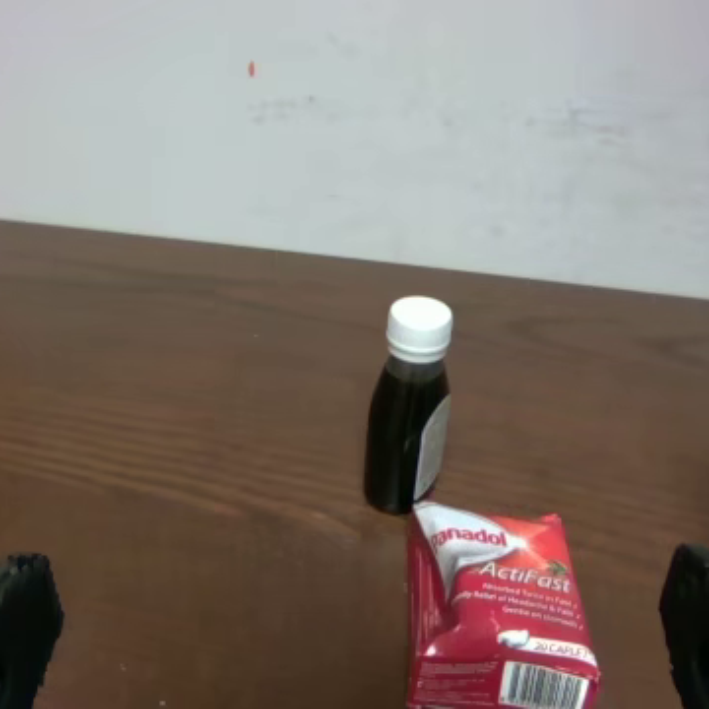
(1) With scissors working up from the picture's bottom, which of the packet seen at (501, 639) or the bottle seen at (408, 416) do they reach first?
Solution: The packet.
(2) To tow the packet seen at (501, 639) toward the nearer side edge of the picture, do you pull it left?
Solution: No.
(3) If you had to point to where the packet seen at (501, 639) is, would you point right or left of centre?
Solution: Right.
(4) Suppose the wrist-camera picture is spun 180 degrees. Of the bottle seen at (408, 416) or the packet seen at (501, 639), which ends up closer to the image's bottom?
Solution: The bottle.
